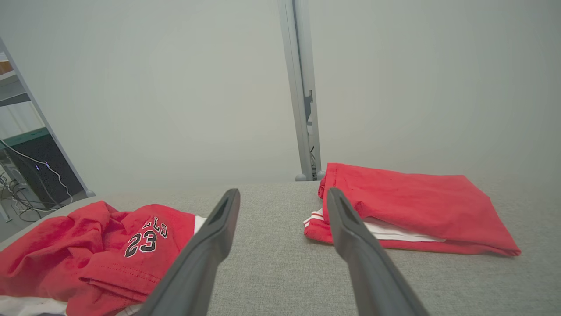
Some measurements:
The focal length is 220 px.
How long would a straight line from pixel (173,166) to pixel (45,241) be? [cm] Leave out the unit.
56.6
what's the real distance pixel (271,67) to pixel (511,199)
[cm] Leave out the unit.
56.1
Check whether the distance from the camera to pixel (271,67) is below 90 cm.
yep
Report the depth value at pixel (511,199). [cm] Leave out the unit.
27.7
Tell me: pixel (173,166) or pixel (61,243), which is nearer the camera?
pixel (61,243)
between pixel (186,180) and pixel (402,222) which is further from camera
pixel (186,180)
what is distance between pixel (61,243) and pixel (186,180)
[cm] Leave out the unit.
61.0
